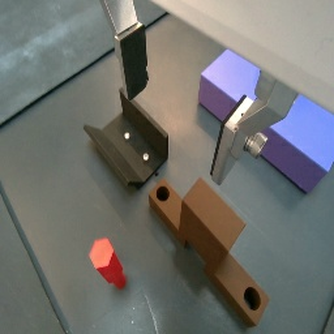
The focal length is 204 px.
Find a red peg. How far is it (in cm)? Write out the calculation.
Location: (108, 262)
Endpoints: (97, 270), (118, 259)
Size in pixels = sqrt((118 - 97)^2 + (270 - 259)^2) = 24 px
Actual size: about 2.3 cm
Depth = focal length * actual size / size in pixels = 204 * 2.3 / 24 = 19.6 cm
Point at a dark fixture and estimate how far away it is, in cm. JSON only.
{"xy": [128, 148], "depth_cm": 36.3}
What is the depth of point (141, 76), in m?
0.162
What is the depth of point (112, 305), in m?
0.263
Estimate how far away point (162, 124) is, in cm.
39.4
